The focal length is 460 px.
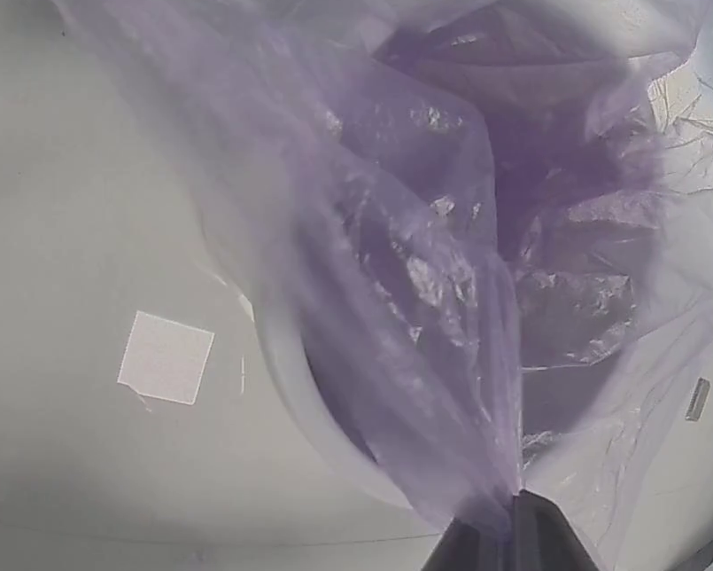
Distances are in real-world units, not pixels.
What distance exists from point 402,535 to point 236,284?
358mm

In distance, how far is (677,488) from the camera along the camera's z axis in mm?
1036

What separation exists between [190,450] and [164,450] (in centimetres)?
2.2

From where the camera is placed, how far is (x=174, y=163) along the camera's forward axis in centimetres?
33.3

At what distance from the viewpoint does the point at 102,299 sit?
12.82 inches

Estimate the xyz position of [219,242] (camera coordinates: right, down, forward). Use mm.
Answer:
(-106, -32, 362)

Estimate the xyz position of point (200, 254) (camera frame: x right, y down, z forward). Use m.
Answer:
(-0.119, -0.022, 0.356)

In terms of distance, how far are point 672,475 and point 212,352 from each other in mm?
1214

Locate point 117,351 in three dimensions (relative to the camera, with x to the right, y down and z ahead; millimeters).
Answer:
(-177, 48, 337)

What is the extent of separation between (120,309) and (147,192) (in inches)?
3.31

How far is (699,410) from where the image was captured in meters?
0.982

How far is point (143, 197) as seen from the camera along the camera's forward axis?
327 mm

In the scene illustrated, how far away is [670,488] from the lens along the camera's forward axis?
1001 mm

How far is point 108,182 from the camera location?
0.313m

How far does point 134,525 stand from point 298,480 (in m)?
0.151

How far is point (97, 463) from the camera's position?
13.38 inches

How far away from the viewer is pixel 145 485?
0.361m

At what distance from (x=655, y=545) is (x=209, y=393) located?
4.477 feet
